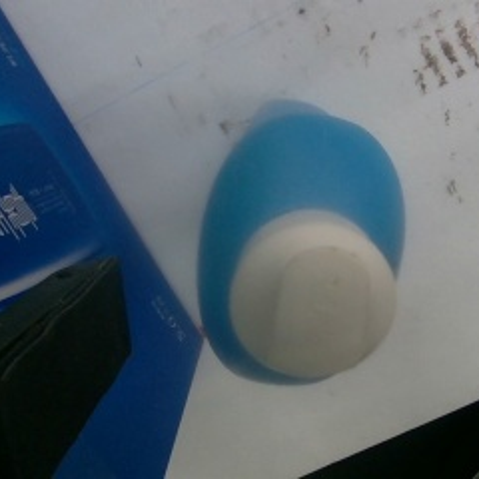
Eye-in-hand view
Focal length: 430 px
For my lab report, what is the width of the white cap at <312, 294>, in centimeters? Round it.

3 cm

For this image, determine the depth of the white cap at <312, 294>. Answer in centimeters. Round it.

7 cm

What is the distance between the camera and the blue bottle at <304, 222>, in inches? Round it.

3 in

